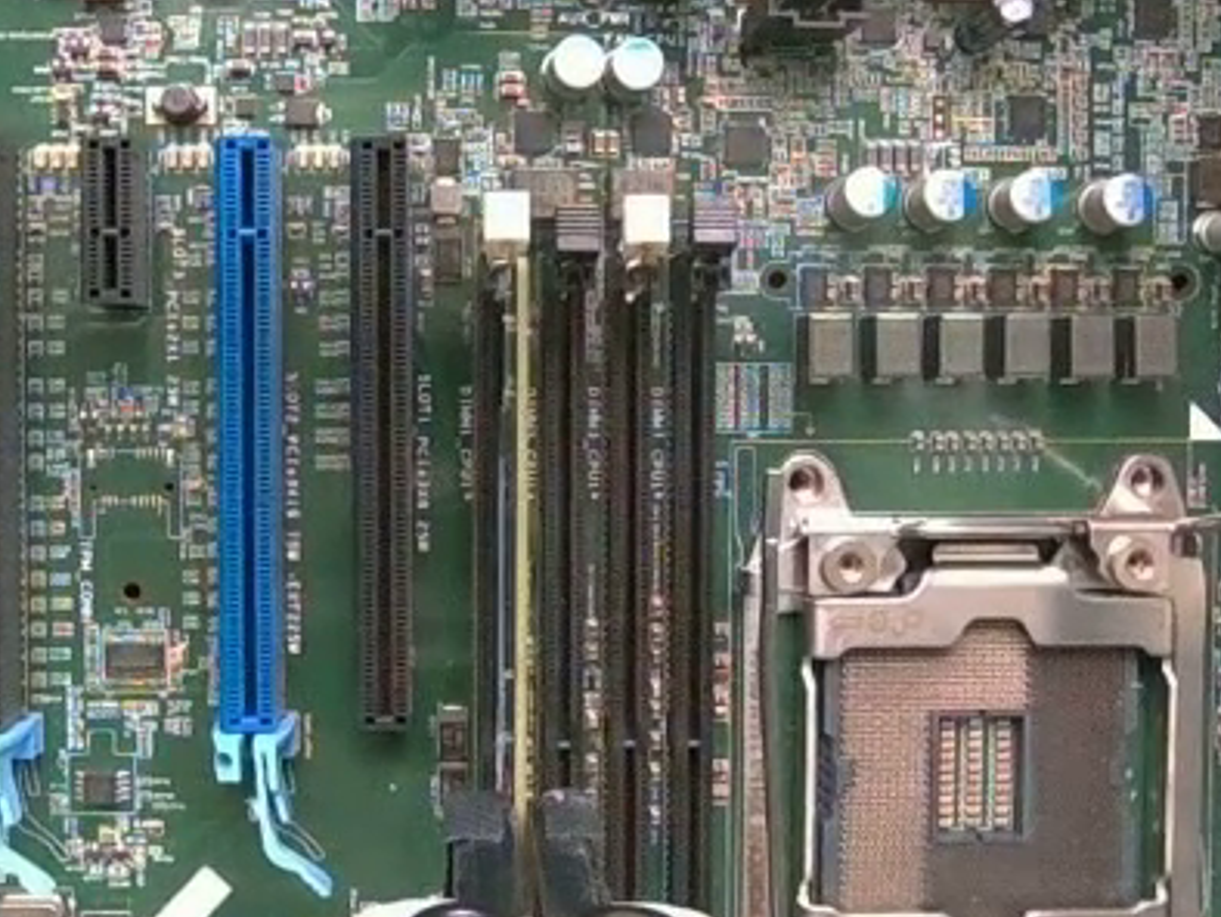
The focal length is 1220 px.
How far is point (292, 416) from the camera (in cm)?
19.4
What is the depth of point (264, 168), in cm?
18.5
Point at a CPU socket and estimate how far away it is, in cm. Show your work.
Location: (987, 772)
Opposite edges: (770, 753), (1204, 739)
Size in pixels = √((1204 − 770)² + (753 − 739)²) = 434 px
Actual size ≈ 7.2 cm
Distance from the camera = focal length × actual size / size in pixels = 1220 × 7.2 / 434 = 20.2 cm
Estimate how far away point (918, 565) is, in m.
0.196
